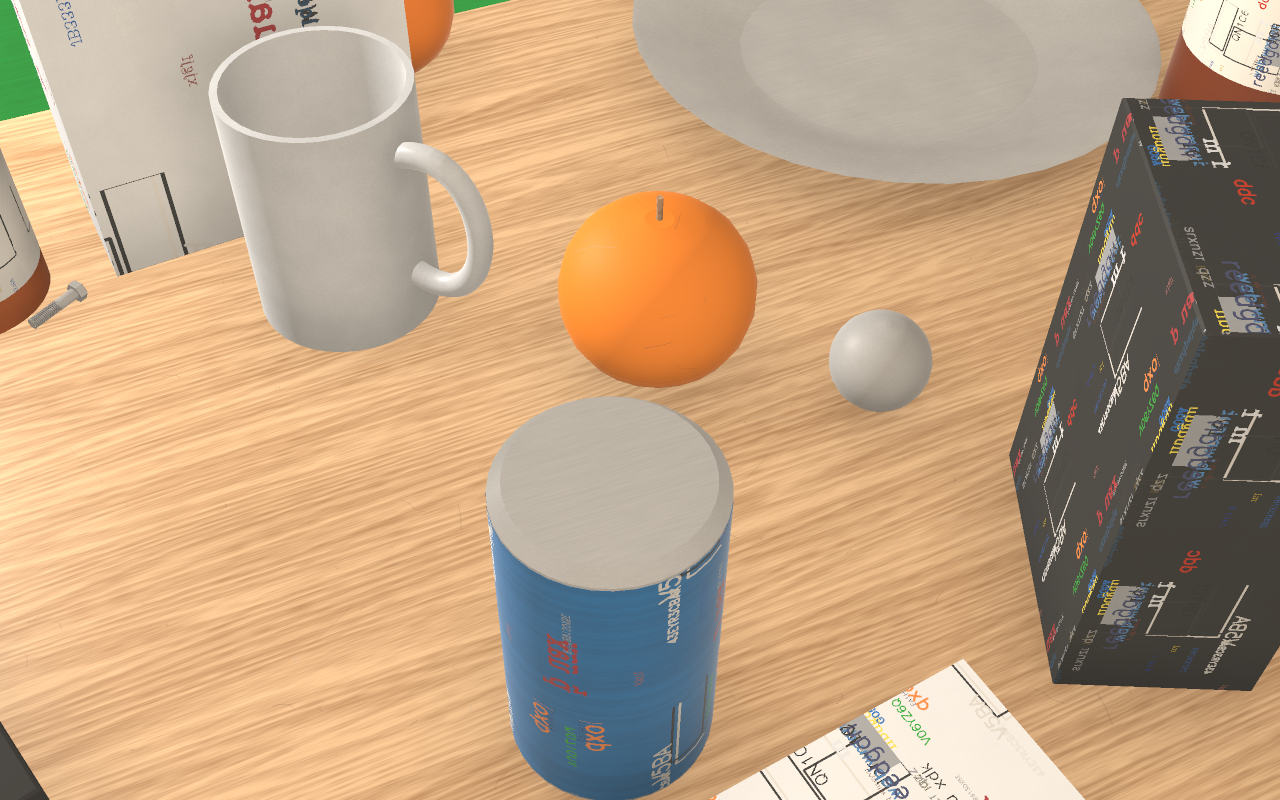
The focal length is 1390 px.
Compare the bolt near <59, 304> with pixel <1101, 398>: which one is closer to the camera?
Answer: Pixel <1101, 398>
From the camera, how far is pixel <312, 158> in mm?
Answer: ~497 mm
How far is the can near <610, 591> away from the ball near <880, 360> in mm?
Answer: ~208 mm
